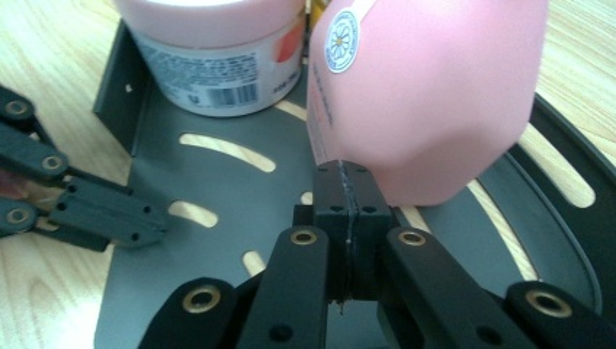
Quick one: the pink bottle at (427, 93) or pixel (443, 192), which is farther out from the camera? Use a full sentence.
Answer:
Between pixel (443, 192) and the pink bottle at (427, 93), the object deeper in the scene is pixel (443, 192).
